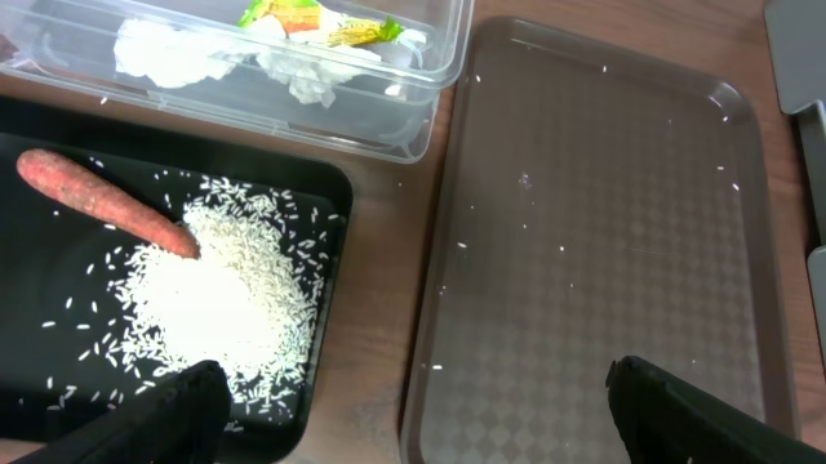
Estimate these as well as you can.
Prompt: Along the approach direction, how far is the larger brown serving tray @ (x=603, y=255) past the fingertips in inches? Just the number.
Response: 9.1

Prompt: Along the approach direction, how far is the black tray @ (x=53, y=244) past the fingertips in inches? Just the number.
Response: 6.7

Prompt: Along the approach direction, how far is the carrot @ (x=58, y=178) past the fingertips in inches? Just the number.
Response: 7.1

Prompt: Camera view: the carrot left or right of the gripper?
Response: left

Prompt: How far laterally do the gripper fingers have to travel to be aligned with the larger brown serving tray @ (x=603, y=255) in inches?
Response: right 6.1

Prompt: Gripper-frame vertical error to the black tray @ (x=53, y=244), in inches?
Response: down 2.2

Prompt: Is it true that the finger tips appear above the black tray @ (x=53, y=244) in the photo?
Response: no

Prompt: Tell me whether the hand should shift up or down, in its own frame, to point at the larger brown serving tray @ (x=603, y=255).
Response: down

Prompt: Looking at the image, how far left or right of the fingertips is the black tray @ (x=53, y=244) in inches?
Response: left 9.4

